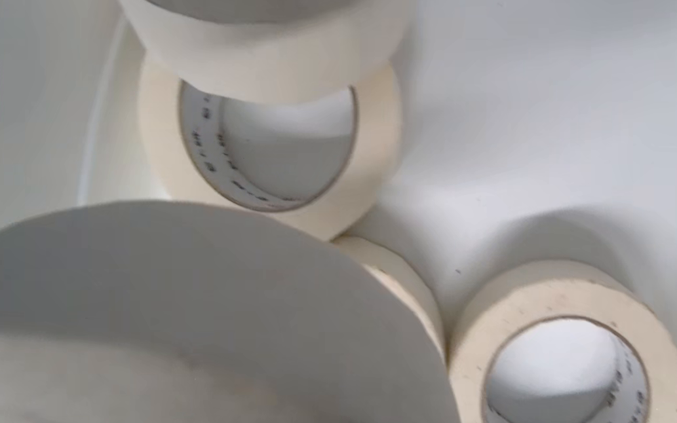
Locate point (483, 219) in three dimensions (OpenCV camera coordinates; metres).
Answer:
(0.079, 0.004, 0.229)

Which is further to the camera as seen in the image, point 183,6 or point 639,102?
point 639,102

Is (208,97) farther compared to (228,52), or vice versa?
(208,97)

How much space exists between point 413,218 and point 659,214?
5.21 inches

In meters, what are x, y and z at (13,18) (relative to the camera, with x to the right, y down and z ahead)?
(-0.115, -0.065, 0.194)

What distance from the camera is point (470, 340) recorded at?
0.20m

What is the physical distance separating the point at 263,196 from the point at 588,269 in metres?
0.17

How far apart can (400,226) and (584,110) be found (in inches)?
4.41

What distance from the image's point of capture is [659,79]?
200mm

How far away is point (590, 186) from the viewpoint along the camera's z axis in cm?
21.3

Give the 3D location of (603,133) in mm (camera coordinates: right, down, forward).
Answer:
(138, -39, 209)

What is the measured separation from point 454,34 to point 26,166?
195 millimetres

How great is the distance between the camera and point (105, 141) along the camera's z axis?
0.775 feet

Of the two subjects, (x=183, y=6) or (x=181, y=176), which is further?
(x=181, y=176)

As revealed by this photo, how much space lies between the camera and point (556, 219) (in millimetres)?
219

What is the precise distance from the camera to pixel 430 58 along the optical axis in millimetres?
227

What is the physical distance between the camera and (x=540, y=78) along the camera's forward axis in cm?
21.5

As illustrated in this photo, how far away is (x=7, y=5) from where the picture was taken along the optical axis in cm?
19.1

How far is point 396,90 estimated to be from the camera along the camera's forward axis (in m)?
0.20

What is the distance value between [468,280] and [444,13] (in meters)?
0.13
